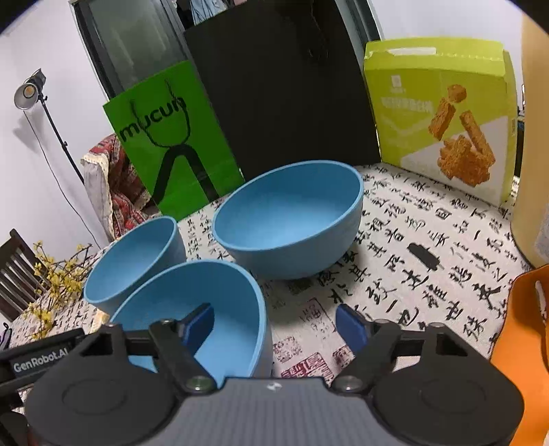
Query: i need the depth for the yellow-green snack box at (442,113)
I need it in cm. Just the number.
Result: 22.5
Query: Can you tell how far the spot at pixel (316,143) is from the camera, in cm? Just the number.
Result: 39.7
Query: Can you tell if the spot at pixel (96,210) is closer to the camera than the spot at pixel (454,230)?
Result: No
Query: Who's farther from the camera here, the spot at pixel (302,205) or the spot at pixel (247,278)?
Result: spot at pixel (302,205)
